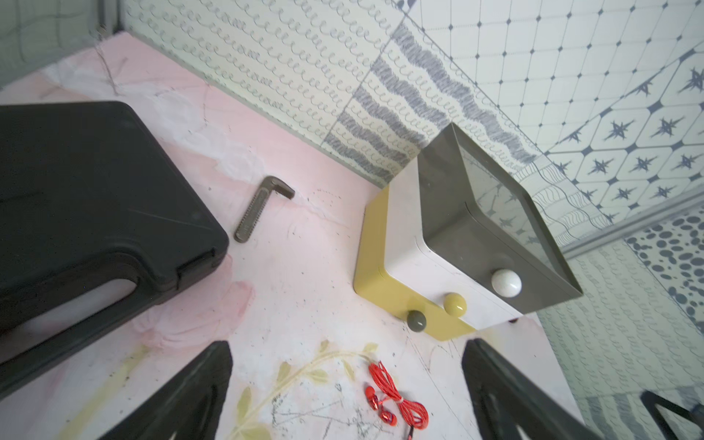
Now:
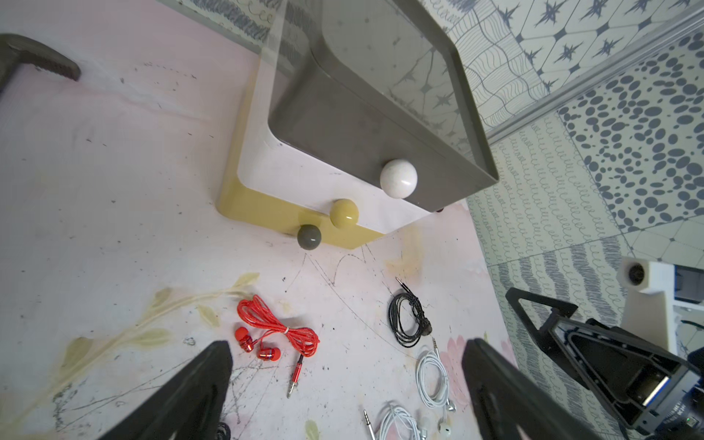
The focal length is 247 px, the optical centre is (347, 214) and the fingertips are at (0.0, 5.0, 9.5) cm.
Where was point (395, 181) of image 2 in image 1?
[505, 284]
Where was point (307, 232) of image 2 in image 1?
[416, 316]
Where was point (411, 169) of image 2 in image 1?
[517, 277]
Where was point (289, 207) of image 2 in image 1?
[410, 294]
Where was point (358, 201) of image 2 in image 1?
[465, 296]
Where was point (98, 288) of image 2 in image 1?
[294, 330]
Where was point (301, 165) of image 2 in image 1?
[436, 265]
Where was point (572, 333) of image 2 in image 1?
out of view
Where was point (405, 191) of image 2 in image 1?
[513, 292]
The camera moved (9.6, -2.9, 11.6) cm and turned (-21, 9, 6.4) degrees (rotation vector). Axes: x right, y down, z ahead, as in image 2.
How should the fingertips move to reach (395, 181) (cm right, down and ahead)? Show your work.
Match in image 1: (505, 284)
Lens distortion: small
With the camera's turn undone = (505, 284) rotated by (21, -9, -6.4) degrees = (453, 176)
Shift in x = 453 − 395 = 58 px
Pixels from centre = 453 − 347 = 106 px
Depth = (focal length × move right − pixels from centre × move ahead) / shift = (247 × 9.6 − 106 × 11.6) / 58 = (2371.2 − 1229.6) / 58 = 1141.6 / 58 = 19.7 cm
Right of the camera ≈ 3.8 cm
Down from the camera ≈ -2.4 cm
From the fingertips = (right, down, depth) − fingertips = (3.8, -2.4, 19.7) − (0.0, 5.0, 9.5) = (3.8, -7.4, 10.2) cm
Is that point where the fingertips would close? no
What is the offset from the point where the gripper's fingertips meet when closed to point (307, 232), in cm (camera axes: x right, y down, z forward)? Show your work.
Match in image 1: (416, 316)
Lens distortion: small
With the camera's turn undone = (416, 316) rotated by (21, -9, -6.4) degrees = (377, 213)
Shift in x = 377 − 307 = 70 px
Pixels from centre = 377 − 347 = 30 px
Depth = (focal length × move right − pixels from centre × move ahead) / shift = (247 × 9.6 − 30 × 11.6) / 70 = (2371.2 − 348) / 70 = 2023.2 / 70 = 28.9 cm
Right of the camera = (x − centre x) × depth / focal length = (307 − 347) × 28.9 / 247 = -4.7 cm
Down from the camera = (y − centre y) × depth / focal length = (232 − 214) × 28.9 / 247 = 2.1 cm
From the fingertips = (right, down, depth) − fingertips = (-4.7, 2.1, 28.9) − (0.0, 5.0, 9.5) = (-4.7, -2.9, 19.4) cm
Is that point where the fingertips would close? no
